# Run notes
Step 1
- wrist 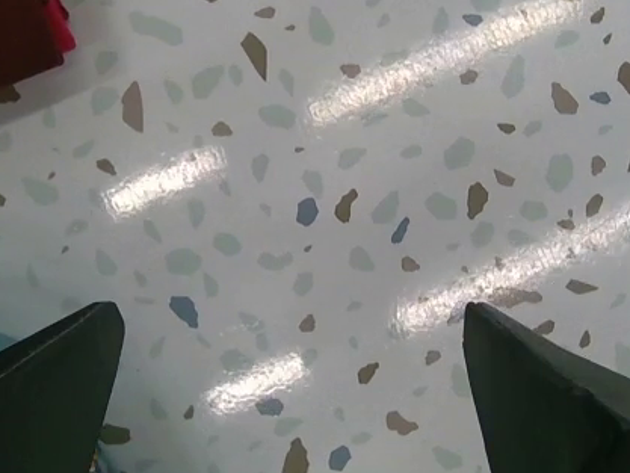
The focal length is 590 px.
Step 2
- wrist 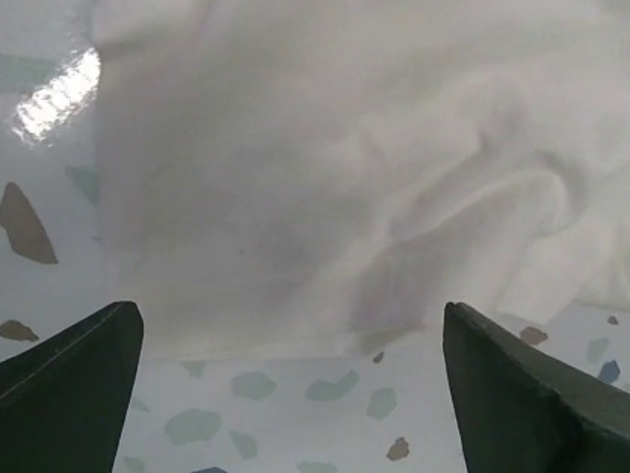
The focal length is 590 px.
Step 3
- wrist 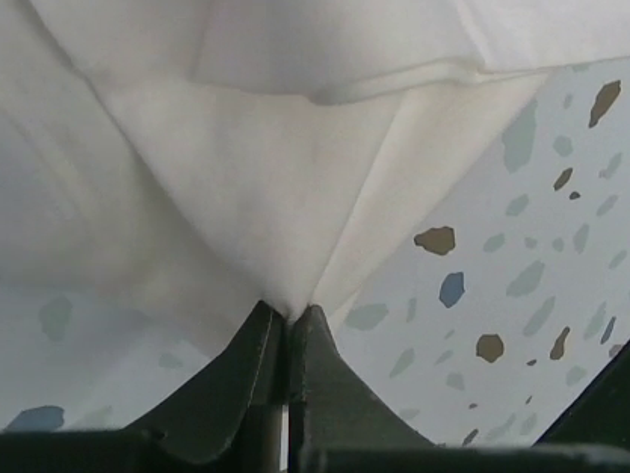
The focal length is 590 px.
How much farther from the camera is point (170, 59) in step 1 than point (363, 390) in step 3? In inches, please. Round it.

9

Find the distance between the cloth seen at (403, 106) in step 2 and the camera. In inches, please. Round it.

7

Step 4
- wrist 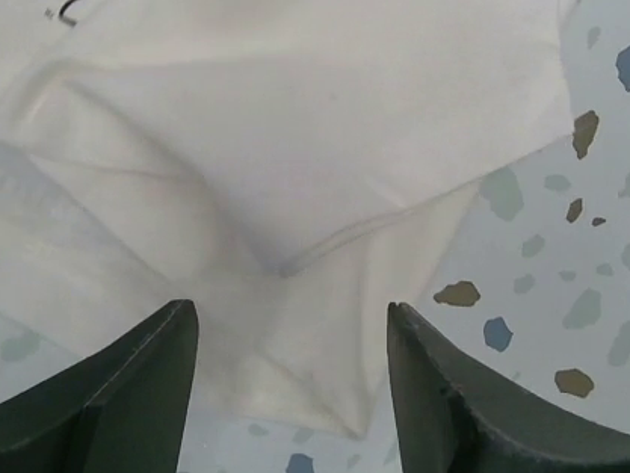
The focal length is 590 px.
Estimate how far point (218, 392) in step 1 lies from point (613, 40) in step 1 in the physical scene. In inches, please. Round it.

12

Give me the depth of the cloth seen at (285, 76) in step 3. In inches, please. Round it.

6

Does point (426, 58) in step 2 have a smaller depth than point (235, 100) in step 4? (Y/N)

Y

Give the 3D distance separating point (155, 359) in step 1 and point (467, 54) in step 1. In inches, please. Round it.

10

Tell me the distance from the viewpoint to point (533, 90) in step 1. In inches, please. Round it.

13

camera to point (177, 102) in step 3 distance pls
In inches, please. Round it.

6

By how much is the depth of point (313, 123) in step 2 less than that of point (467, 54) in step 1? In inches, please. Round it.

6

